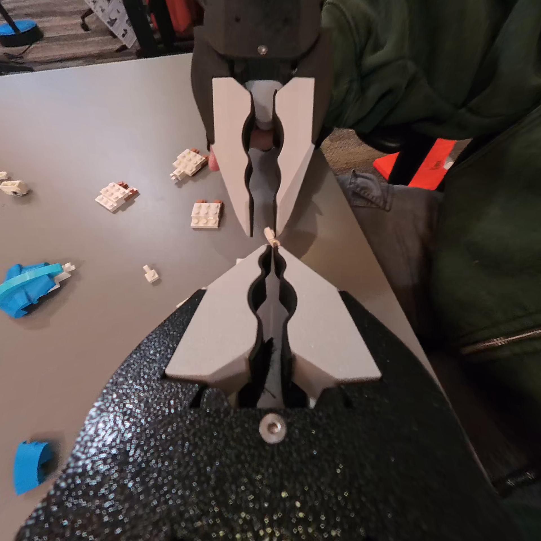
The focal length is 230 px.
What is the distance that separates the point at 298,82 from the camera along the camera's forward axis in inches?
5.75

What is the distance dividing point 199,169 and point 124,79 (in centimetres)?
24.6

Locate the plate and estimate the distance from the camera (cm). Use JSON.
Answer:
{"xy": [268, 232], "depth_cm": 15.5}

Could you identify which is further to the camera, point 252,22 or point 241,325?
point 252,22

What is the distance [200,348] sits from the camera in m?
0.071

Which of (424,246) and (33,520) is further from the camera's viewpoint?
(424,246)

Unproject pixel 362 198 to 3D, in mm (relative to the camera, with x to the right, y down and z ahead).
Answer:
(132, -104, 325)

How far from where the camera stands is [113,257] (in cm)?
19.4

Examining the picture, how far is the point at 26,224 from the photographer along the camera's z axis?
8.35 inches

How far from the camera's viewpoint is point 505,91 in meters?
0.191

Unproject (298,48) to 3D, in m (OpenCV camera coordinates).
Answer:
(0.018, -0.138, 0.141)

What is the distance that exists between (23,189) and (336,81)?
32.3 cm

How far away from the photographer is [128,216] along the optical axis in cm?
21.5

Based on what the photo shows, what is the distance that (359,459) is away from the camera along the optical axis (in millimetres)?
45

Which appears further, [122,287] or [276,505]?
[122,287]

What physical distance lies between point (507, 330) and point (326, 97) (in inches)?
8.99

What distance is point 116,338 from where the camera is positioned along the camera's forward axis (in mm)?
162

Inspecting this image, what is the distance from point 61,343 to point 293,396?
16.5 cm
